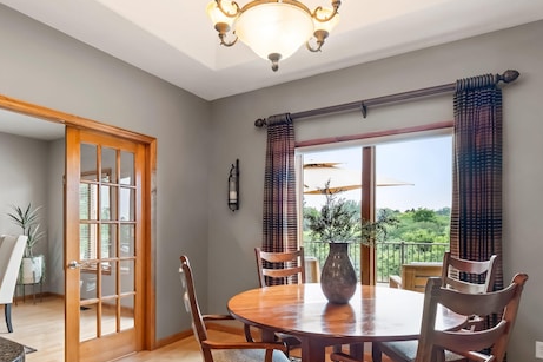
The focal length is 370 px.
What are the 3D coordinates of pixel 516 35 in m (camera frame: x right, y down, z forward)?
(1.79, -1.05, 2.76)

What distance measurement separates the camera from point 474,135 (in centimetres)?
274

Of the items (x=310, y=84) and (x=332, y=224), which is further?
(x=310, y=84)

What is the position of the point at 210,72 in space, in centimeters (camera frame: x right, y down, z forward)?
(-58, -101, 356)

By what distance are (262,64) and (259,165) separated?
40.8 inches

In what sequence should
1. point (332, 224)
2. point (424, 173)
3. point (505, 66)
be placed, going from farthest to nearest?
point (424, 173) → point (505, 66) → point (332, 224)

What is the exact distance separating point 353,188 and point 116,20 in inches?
92.7

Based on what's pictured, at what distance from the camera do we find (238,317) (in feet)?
5.94

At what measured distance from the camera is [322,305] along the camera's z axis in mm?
1994

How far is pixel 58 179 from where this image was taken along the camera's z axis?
610cm

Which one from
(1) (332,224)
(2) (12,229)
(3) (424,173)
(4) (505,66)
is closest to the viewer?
(1) (332,224)

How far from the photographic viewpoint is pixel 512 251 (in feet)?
8.64

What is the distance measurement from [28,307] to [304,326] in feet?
17.1

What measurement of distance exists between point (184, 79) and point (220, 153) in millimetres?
884

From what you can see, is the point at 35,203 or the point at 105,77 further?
the point at 35,203

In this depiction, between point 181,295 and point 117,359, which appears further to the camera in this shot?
point 181,295

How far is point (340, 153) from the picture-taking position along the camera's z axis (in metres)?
3.65

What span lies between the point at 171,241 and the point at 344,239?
2.07 metres

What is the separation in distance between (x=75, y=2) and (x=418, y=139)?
8.91 ft

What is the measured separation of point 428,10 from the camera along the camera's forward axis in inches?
101

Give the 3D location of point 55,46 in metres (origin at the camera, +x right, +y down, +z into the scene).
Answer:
(-1.62, -1.00, 2.86)

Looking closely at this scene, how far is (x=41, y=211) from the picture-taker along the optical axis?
19.7 ft

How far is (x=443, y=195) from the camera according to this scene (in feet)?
10.5
